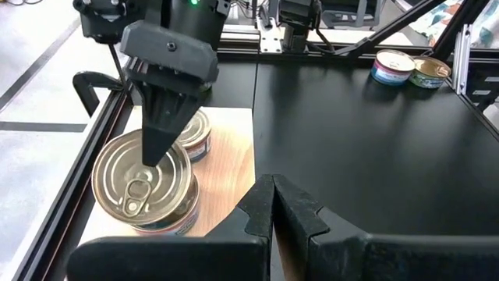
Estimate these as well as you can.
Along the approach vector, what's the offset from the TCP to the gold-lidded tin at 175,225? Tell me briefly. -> The gold-lidded tin at 175,225: 10.9 cm.
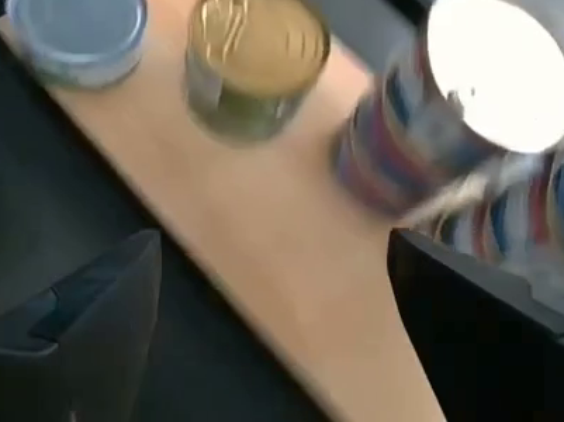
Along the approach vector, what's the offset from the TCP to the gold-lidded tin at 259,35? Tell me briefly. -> The gold-lidded tin at 259,35: 18.2 cm.
